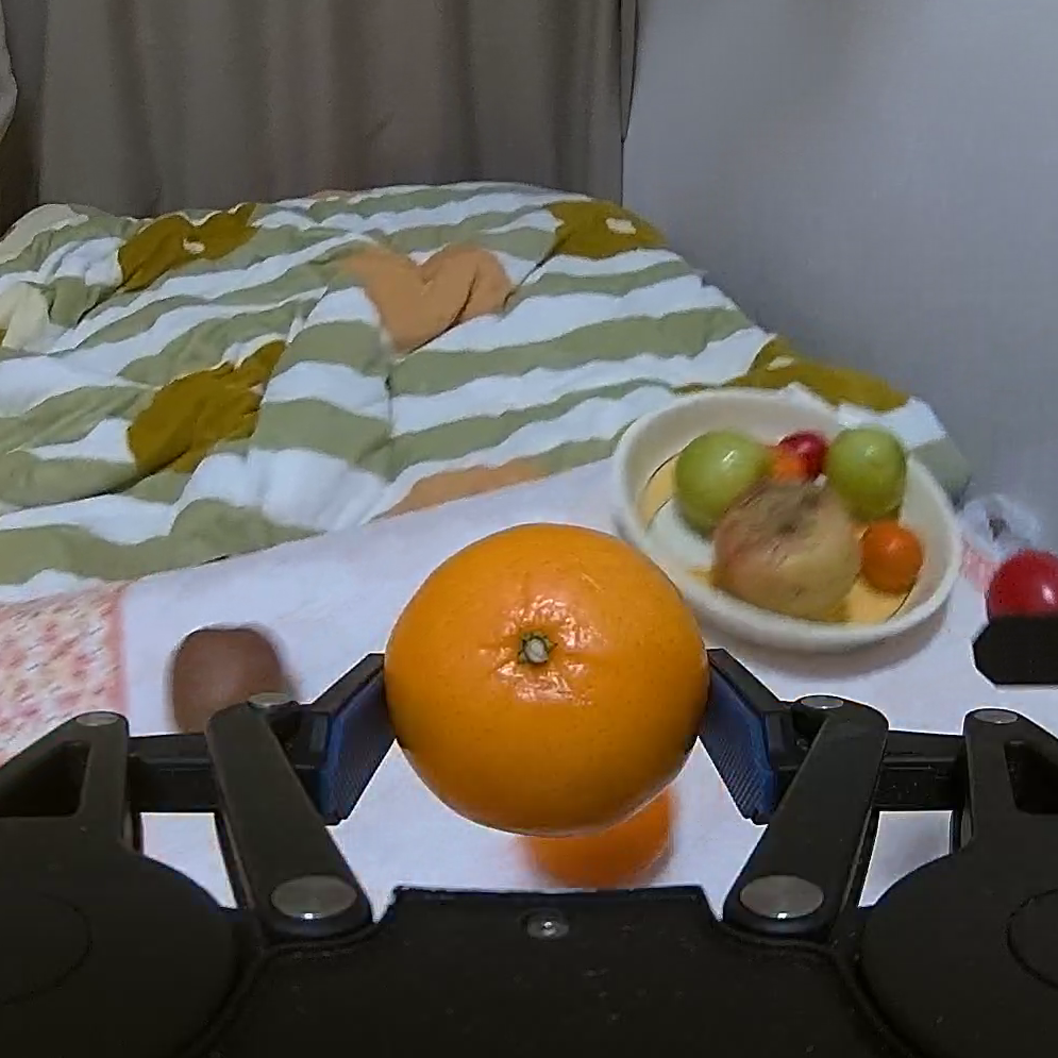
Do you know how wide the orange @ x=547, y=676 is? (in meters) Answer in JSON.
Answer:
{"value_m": 0.052}
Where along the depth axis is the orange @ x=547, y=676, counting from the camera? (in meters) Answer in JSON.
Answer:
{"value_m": 0.118}
